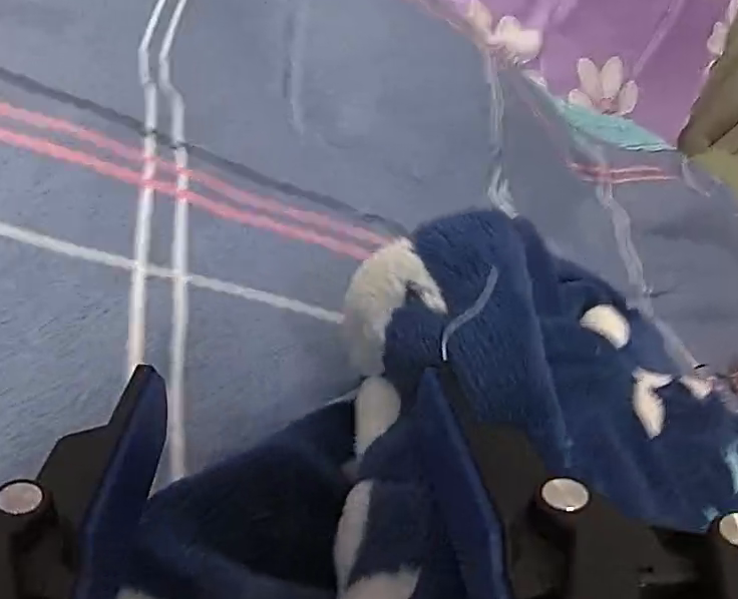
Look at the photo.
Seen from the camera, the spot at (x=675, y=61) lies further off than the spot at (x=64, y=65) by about 0.905 metres.
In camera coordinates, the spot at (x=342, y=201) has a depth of 0.294 metres.
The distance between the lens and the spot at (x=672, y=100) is 1.171 metres.
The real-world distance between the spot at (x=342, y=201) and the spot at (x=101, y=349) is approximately 0.162 metres.
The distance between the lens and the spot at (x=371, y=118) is 0.426 metres.
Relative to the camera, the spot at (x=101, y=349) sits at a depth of 0.156 metres.
